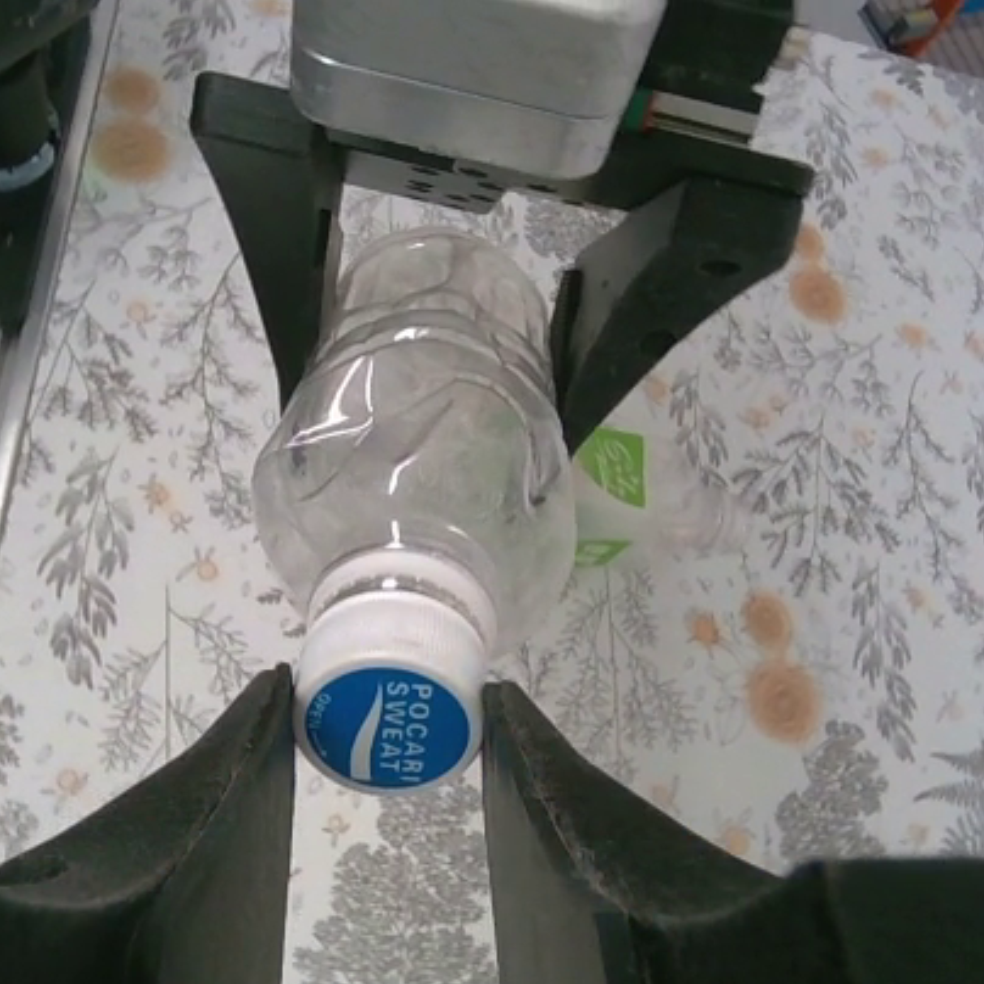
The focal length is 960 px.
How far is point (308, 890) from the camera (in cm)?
39.6
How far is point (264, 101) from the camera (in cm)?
16.0
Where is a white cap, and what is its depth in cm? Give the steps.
Pixel: (403, 629)
Edge pixels: (379, 790), (407, 550)
Size in the image = √((407 − 379)² + (790 − 550)²) = 242 px
Physical size ≈ 3.8 cm
Distance from the camera = focal length × physical size / size in the image = 960 × 3.8 / 242 = 15.1 cm
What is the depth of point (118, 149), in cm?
49.3
